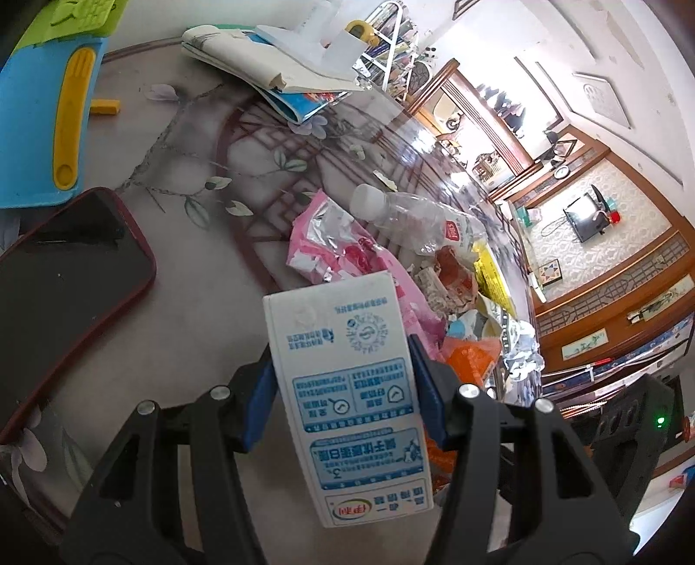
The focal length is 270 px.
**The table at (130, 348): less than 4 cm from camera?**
No

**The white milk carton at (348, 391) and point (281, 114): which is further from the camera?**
point (281, 114)

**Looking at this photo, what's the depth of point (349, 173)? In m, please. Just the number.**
0.283

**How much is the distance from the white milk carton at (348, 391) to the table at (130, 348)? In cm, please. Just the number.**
11.1

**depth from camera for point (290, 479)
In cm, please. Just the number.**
11.6

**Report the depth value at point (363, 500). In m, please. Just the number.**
0.080

